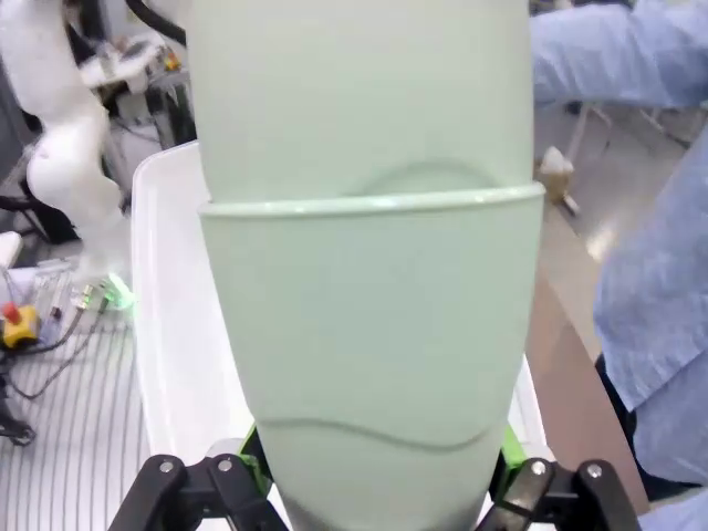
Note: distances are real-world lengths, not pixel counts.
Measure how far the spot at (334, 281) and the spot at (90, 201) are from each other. around 0.684 metres
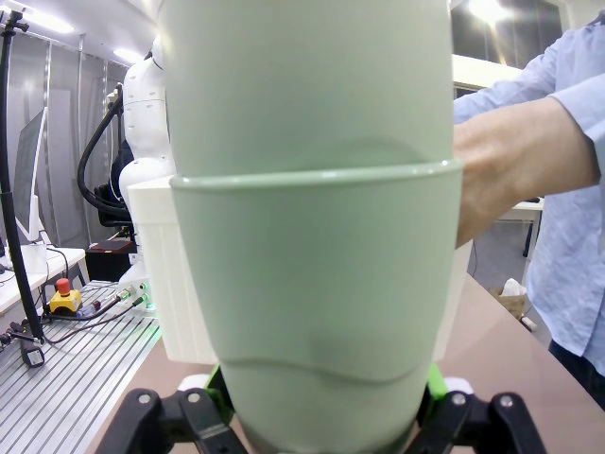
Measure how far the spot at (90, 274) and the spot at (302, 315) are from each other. around 2.664 metres
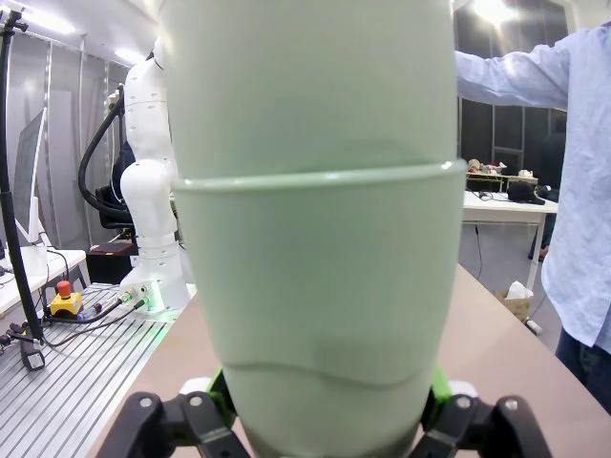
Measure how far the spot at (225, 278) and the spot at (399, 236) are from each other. around 0.037 metres
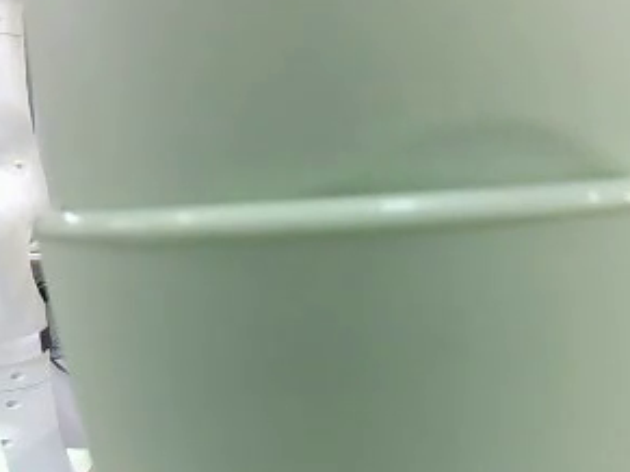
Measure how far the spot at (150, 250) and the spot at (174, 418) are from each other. around 0.016 metres
